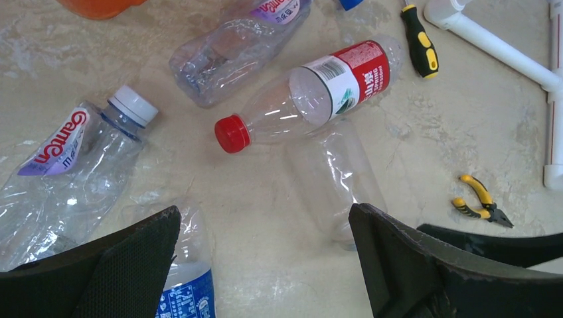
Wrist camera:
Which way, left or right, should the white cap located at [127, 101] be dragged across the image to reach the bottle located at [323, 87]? right
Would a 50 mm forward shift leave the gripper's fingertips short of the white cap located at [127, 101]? yep
